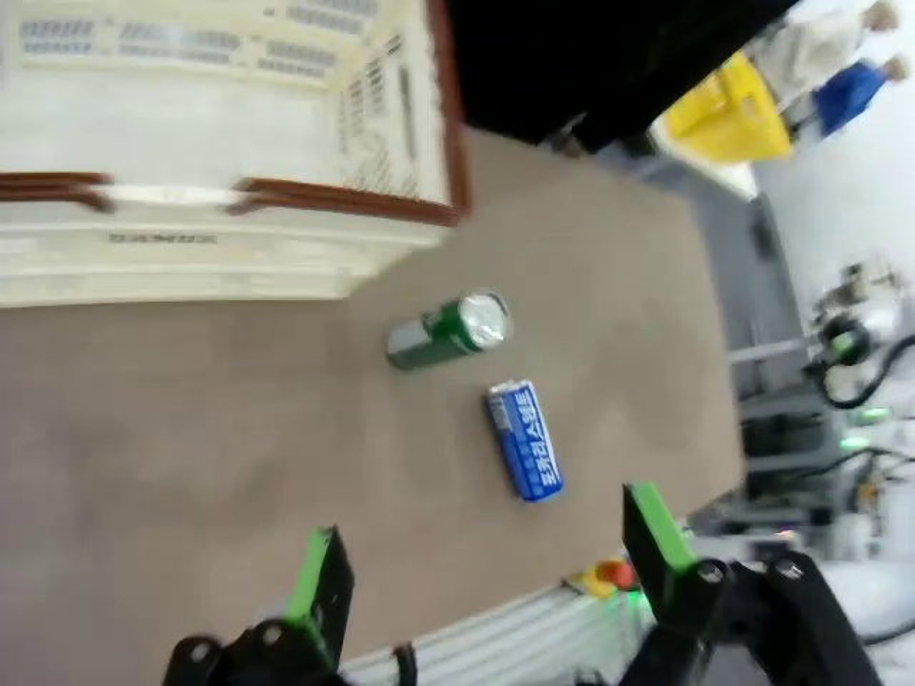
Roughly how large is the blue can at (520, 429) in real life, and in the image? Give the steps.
True size ≈ 13.4 cm
Edge pixels: (506, 384), (543, 500)
Apparent size = √((543 − 506)² + (500 − 384)²) = 122 px
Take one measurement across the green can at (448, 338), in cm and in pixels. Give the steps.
True size ≈ 4.5 cm
Edge pixels: (440, 306), (454, 358)
Apparent size = √((454 − 440)² + (358 − 306)²) = 54 px
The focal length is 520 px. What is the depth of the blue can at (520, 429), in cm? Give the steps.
Depth = focal length × true size ÷ apparent size = 520 × 13.4 ÷ 122 = 57.1 cm
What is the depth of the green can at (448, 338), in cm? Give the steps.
Depth = focal length × true size ÷ apparent size = 520 × 4.5 ÷ 54 = 43.3 cm
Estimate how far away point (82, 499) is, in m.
0.33
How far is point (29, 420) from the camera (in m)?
0.31
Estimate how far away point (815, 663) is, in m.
0.06
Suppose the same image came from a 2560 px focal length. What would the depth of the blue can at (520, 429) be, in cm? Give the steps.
Depth = focal length × true size ÷ apparent size = 2560 × 13.4 ÷ 122 = 281.2 cm
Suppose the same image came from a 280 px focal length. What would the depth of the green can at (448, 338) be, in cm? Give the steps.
Depth = focal length × true size ÷ apparent size = 280 × 4.5 ÷ 54 = 23.3 cm
